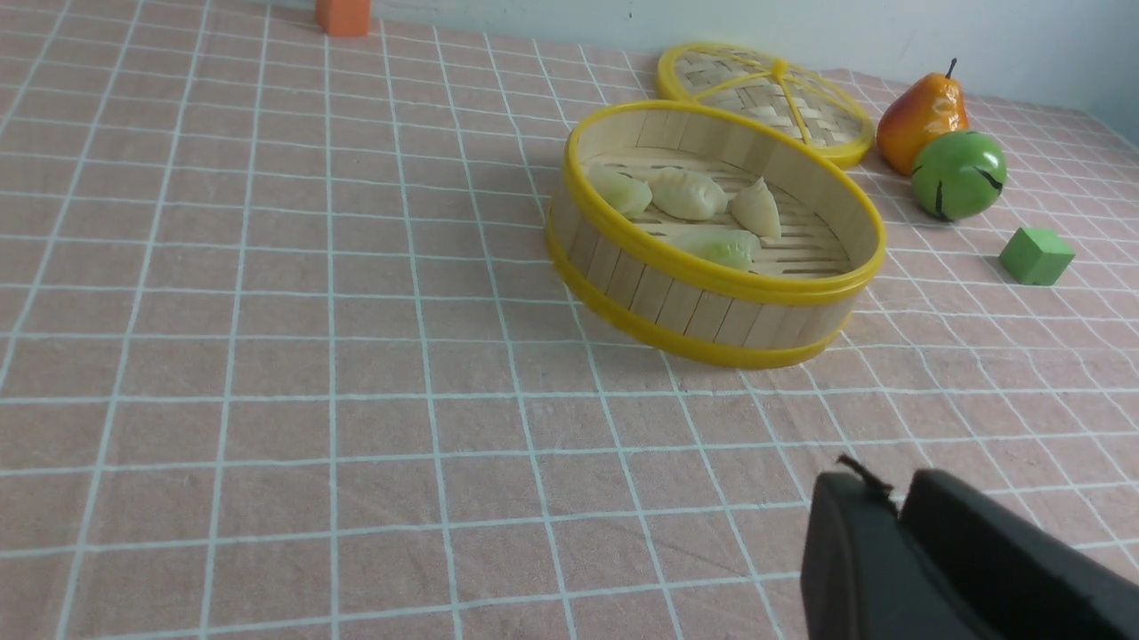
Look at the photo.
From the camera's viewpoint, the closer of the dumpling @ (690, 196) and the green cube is the dumpling.
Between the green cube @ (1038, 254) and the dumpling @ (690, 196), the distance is 0.326 metres.
